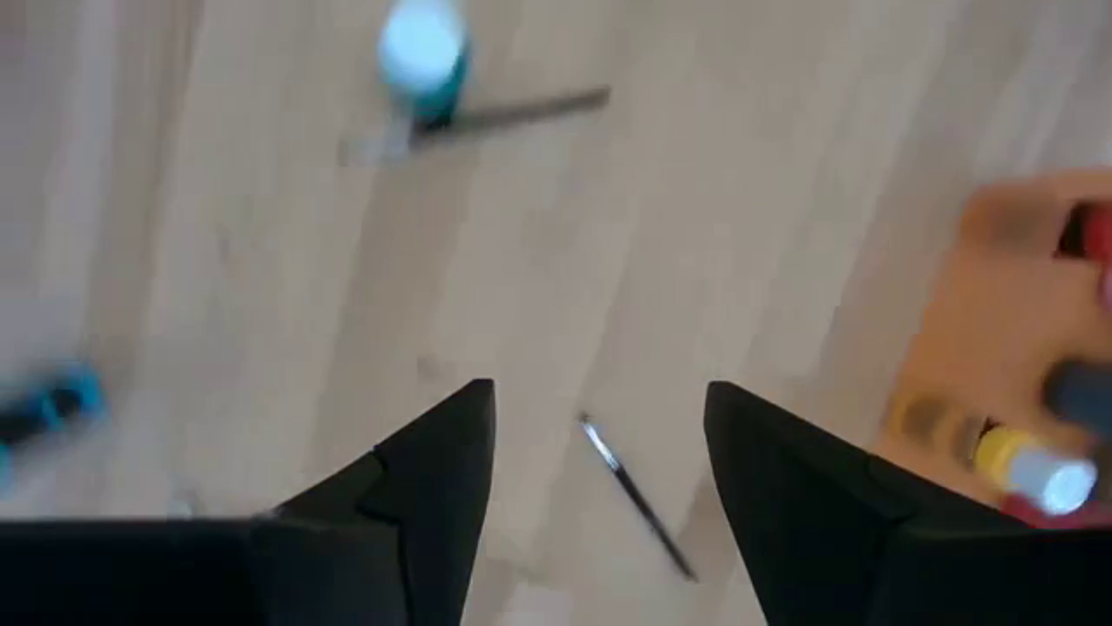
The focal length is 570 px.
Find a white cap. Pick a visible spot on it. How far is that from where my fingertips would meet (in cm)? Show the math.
Where the fingertips would meet: at (607, 404), depth: about 10.9 cm
White cap: at (1052, 479), depth: about 27.5 cm
Ahead = object depth - fingertip depth = 27.5 - 10.9 = 16.6 cm
Right of the fingertips: about 23.4 cm
Down from the fingertips: about 6.5 cm
Total distance = sqrt(ahead^2 + right^2 + down^2) = sqrt(16.6^2 + 23.4^2 + 6.5^2) = 29.4 cm
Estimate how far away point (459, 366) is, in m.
0.317
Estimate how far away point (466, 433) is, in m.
0.082
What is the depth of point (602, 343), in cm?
32.9
